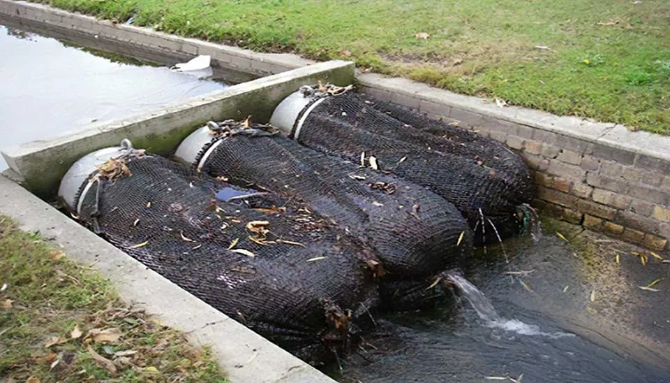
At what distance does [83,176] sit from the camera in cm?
477

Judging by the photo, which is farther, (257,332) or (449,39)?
(449,39)

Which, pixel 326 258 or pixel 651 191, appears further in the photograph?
pixel 651 191

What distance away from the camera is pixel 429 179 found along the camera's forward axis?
5105mm

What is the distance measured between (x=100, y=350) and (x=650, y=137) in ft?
15.5

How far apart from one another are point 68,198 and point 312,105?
2445mm

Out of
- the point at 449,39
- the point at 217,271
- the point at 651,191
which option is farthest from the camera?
the point at 449,39

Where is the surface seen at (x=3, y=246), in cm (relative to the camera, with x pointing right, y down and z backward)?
(-206, 34, -372)

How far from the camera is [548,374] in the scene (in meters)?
3.86

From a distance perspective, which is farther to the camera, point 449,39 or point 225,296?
point 449,39

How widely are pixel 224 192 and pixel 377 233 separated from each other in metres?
1.33

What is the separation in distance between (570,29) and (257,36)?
4.35 metres

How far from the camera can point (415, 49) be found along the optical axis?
25.1ft

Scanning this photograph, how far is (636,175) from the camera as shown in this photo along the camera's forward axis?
5.09 metres

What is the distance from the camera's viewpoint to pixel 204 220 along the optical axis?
4.18 m

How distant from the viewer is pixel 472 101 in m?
6.15

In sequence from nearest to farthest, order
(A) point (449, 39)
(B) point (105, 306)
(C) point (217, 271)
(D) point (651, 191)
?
(B) point (105, 306), (C) point (217, 271), (D) point (651, 191), (A) point (449, 39)

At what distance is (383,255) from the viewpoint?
13.5 ft

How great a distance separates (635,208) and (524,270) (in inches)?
46.1

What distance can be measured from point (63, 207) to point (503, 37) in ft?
18.9

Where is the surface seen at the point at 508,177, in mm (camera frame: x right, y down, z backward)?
(1513, -119, -5203)

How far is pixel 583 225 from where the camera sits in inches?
219

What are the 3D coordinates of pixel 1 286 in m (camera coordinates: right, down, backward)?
(-1.89, 0.54, -3.38)
